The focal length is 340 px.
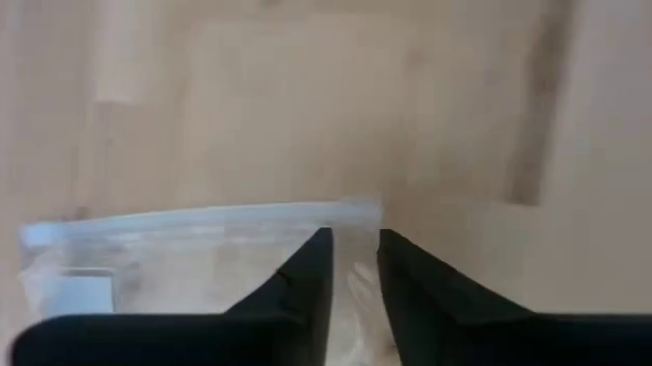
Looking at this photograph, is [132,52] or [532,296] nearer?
[532,296]

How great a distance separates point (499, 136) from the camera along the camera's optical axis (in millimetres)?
109

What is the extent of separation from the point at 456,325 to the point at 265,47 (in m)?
0.110

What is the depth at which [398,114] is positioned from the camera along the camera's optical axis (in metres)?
0.114

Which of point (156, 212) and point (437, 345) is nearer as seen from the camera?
point (437, 345)

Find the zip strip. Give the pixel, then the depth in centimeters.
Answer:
(198,218), 12.9 centimeters

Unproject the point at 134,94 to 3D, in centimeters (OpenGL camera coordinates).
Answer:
(-7.8, 3.6, -13.6)

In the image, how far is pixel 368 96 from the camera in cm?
11.6

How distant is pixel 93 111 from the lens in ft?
0.460

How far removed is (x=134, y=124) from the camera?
13.6cm

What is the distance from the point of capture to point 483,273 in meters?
0.111

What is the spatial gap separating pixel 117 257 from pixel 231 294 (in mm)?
52

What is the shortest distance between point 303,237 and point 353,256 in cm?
1.9

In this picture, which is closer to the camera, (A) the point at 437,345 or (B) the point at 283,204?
(A) the point at 437,345

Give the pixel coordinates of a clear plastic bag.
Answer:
(179,251)

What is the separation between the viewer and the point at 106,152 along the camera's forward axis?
0.457 feet

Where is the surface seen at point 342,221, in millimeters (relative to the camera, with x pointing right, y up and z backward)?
(6, -13, -117)

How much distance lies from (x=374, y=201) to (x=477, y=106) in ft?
0.150

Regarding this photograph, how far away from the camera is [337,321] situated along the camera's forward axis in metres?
0.120
